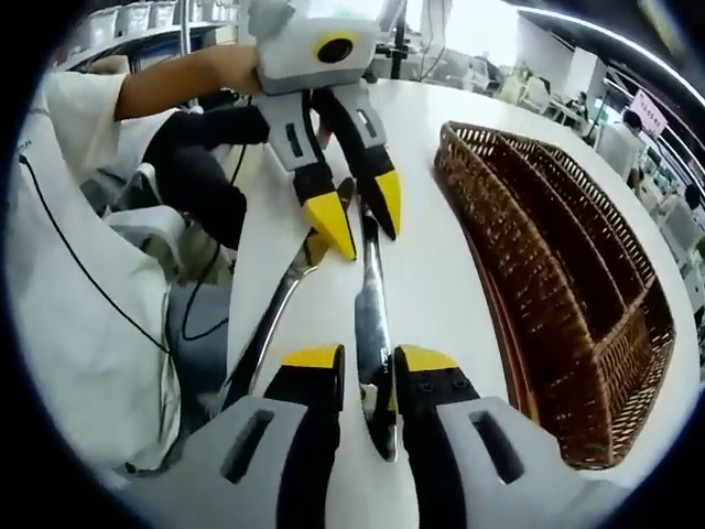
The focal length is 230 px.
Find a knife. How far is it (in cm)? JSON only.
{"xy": [376, 360], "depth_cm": 12.0}
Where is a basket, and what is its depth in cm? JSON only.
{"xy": [549, 234], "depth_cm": 17.9}
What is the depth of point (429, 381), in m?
0.076
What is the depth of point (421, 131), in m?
0.312
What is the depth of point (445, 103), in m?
0.447
